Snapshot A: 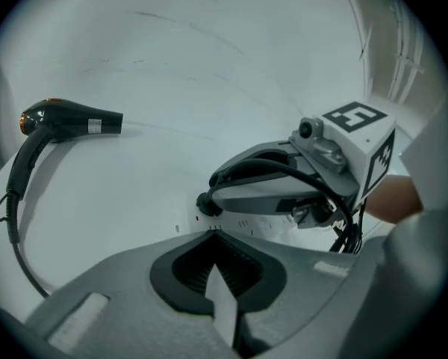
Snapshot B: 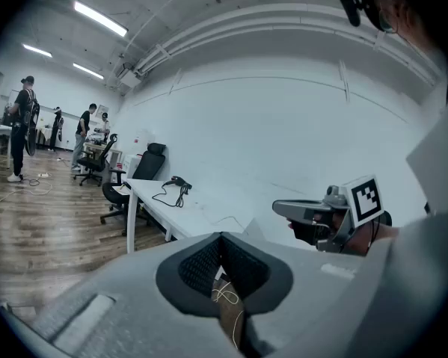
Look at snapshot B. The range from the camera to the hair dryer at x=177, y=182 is 1.089 meters.
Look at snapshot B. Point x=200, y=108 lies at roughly 1.274 meters from the camera.
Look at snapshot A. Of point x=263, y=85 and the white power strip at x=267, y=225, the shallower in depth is the white power strip at x=267, y=225.
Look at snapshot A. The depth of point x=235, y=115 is 0.383 meters.
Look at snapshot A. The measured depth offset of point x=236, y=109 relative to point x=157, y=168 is 0.180 meters.
